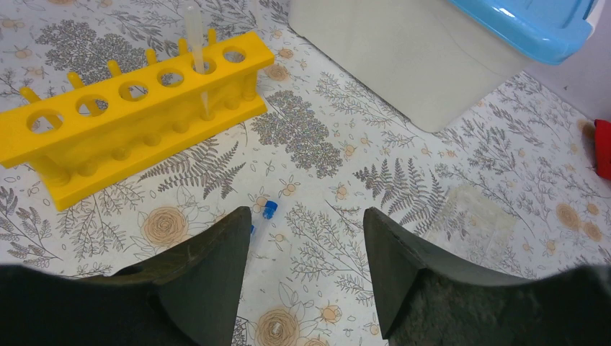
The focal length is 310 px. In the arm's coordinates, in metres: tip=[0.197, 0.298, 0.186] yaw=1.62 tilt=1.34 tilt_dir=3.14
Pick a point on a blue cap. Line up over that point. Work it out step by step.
Blue cap: pixel (270, 208)
Going straight down, the gripper lands at: (267, 273)
Offset right in the image ≈ -0.002 m
Offset up in the image ≈ 0.063 m
Image right, in the arm's axes = (cos(yaw), sin(yaw)) = (cos(1.62), sin(1.62)) = (-0.049, 0.999)
Image up, in the arm's axes = (-sin(yaw), cos(yaw)) = (-0.999, -0.049)
Move = offset right × image right + offset up × image up = -0.002 × (-0.049, 0.999) + 0.063 × (-0.999, -0.049) = (-0.063, -0.005) m
New position = tip + move = (0.197, 0.298) + (-0.063, -0.005) = (0.134, 0.293) m
Distance to move = √((-0.063)² + (-0.005)²) = 0.063 m
Lined up before moving (within 0.02 m)? 0.063 ≥ 0.02, so no
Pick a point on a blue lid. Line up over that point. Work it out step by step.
Blue lid: pixel (544, 27)
Going straight down, the gripper lands at: (267, 273)
Offset right in the image ≈ 0.211 m
Offset up in the image ≈ 0.187 m
Image right, in the arm's axes = (cos(yaw), sin(yaw)) = (cos(1.62), sin(1.62)) = (-0.049, 0.999)
Image up, in the arm's axes = (-sin(yaw), cos(yaw)) = (-0.999, -0.049)
Move = offset right × image right + offset up × image up = 0.211 × (-0.049, 0.999) + 0.187 × (-0.999, -0.049) = (-0.197, 0.202) m
New position = tip + move = (0.197, 0.298) + (-0.197, 0.202) = (0.000, 0.500) m
Distance to move = √((-0.197)² + 0.202²) = 0.282 m
Lined up before moving (within 0.02 m)? 0.282 ≥ 0.02, so no
